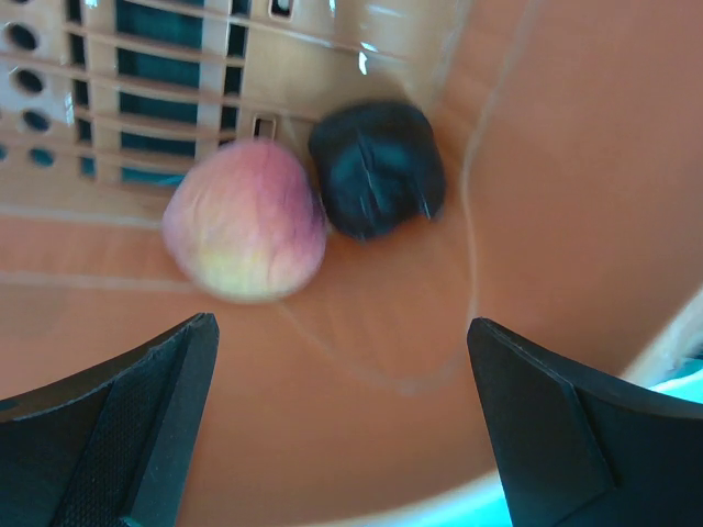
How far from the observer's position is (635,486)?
0.216 ft

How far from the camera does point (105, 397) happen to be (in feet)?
0.262

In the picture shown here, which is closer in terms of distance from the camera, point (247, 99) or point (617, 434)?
point (617, 434)

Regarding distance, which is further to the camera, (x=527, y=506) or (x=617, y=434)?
(x=527, y=506)

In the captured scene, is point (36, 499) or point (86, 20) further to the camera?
point (86, 20)

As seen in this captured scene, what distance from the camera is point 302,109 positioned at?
21.6cm

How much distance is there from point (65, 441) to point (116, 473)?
2.0cm

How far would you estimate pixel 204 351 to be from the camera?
0.442ft

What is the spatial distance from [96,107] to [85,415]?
172mm

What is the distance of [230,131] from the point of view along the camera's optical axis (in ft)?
0.709

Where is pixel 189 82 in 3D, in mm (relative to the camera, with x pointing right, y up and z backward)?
(-76, 85, -199)

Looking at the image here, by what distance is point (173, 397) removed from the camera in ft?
0.359

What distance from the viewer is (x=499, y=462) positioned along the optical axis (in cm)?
12.0

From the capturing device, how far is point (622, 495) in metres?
0.069

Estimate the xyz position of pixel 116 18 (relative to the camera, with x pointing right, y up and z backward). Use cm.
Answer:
(-9.8, 10.3, -17.7)

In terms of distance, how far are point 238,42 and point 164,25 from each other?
3.1cm

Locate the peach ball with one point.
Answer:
[245,235]

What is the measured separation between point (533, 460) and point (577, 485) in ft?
0.061
